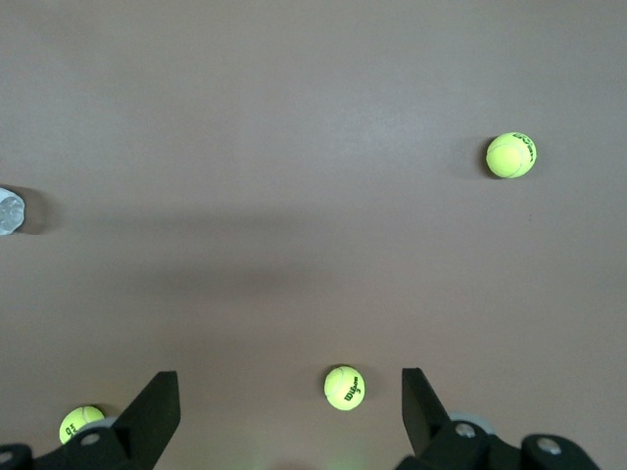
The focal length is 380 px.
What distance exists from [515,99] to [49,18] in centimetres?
70.6

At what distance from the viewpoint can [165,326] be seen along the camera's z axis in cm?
65.1

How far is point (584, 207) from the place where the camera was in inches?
23.43

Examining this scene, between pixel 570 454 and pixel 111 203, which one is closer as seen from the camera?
pixel 570 454

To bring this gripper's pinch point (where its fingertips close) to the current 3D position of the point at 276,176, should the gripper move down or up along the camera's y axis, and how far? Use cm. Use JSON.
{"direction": "up", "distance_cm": 15.4}

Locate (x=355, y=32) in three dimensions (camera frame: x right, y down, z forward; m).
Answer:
(0.058, -0.299, 0.553)

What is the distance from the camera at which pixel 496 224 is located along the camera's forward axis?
604mm

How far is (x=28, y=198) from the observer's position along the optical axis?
611 mm

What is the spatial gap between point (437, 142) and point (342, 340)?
35.9 centimetres

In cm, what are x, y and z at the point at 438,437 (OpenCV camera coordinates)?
(3.4, 5.6, 10.5)

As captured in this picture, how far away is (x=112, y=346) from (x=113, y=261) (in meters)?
0.154

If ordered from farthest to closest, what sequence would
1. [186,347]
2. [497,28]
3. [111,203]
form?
[186,347] > [111,203] > [497,28]

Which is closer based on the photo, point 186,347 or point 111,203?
point 111,203

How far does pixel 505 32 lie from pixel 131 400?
2.830ft

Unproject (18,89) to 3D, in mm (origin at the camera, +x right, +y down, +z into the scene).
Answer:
(-458, -226, 578)

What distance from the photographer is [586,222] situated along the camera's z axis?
60.0 cm

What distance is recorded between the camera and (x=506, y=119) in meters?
0.572

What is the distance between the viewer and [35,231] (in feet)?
2.040

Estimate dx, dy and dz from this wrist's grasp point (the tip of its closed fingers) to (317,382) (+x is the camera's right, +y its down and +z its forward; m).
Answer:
(0.015, 0.197, 0.502)

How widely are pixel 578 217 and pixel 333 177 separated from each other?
396 mm

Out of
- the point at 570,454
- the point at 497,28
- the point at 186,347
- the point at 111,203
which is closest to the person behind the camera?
the point at 570,454

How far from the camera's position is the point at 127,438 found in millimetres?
114

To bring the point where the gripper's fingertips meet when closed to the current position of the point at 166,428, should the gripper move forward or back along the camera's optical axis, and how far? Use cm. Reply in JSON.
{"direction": "back", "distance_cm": 2.8}

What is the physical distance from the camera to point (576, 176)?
58.6 centimetres

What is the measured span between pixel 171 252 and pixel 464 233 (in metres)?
0.478

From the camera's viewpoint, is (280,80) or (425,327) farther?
(425,327)

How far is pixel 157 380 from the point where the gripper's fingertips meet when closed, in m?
0.059
